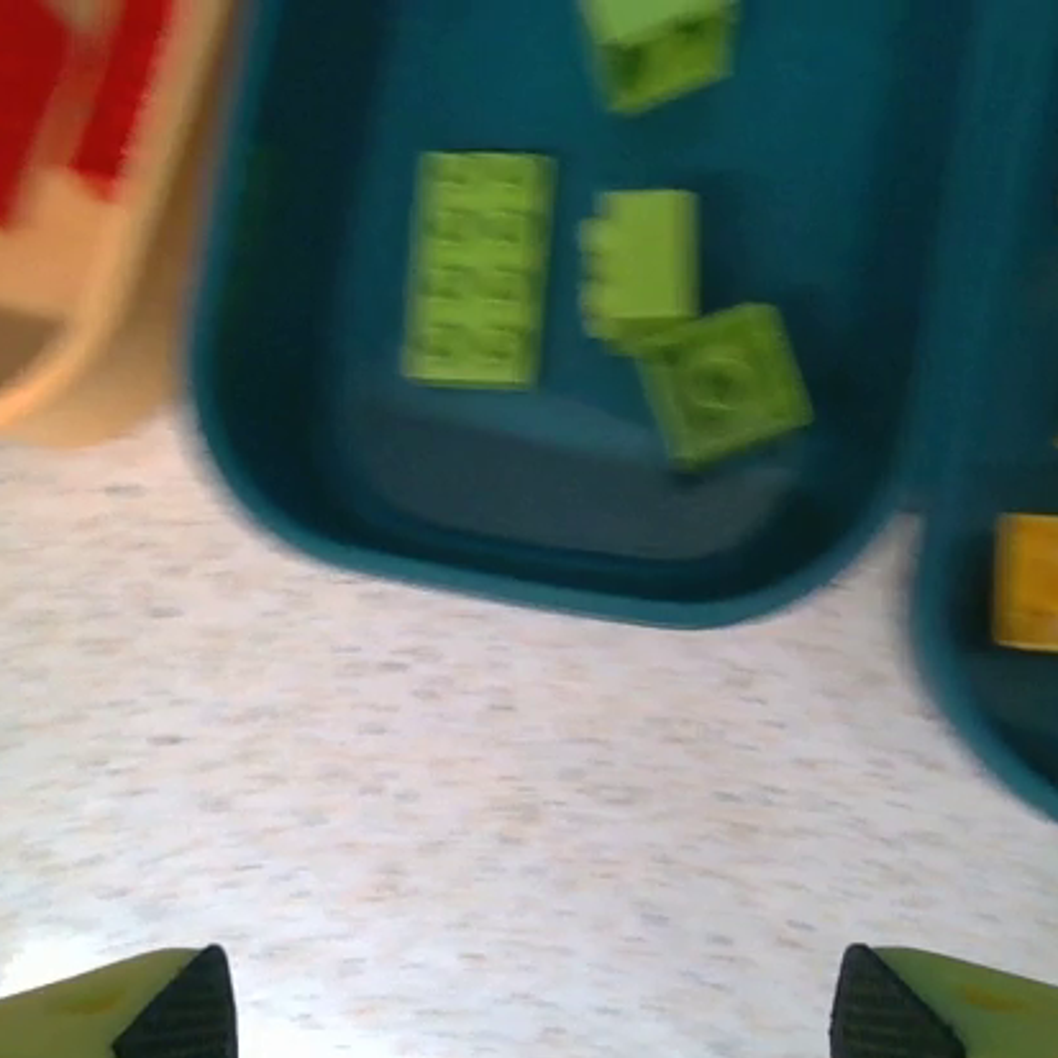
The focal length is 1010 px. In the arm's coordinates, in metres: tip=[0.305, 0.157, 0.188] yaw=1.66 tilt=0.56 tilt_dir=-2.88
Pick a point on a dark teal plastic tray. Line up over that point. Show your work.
Dark teal plastic tray: pixel (541, 559)
Where the gripper would land: (602, 812)
Error right in the image: about -0.015 m
Error up in the image: about 0.069 m
Image right, in the arm's axes = (cos(yaw), sin(yaw)) = (cos(1.66), sin(1.66)) = (-0.089, 0.996)
Image up, in the arm's axes = (-sin(yaw), cos(yaw)) = (-0.996, -0.089)
Move = error right * image right + error up * image up = -0.015 * (-0.089, 0.996) + 0.069 * (-0.996, -0.089) = (-0.067, -0.021) m
New position = tip + move = (0.305, 0.157) + (-0.067, -0.021) = (0.238, 0.136) m
Length of the move = sqrt((-0.067)^2 + (-0.021)^2) = 0.070 m
Already lined up (within 0.02 m)? 0.070 >= 0.02, so no
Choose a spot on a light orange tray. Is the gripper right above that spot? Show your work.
Light orange tray: pixel (80, 365)
Where the gripper would land: (602, 812)
Error right in the image: about -0.114 m
Error up in the image: about 0.108 m
Image right, in the arm's axes = (cos(yaw), sin(yaw)) = (cos(1.66), sin(1.66)) = (-0.089, 0.996)
Image up, in the arm's axes = (-sin(yaw), cos(yaw)) = (-0.996, -0.089)
Move = error right * image right + error up * image up = -0.114 * (-0.089, 0.996) + 0.108 * (-0.996, -0.089) = (-0.097, -0.123) m
New position = tip + move = (0.305, 0.157) + (-0.097, -0.123) = (0.208, 0.034) m
Length of the move = sqrt((-0.097)^2 + (-0.123)^2) = 0.157 m
Lined up (within 0.02 m)? 0.157 >= 0.02, so no
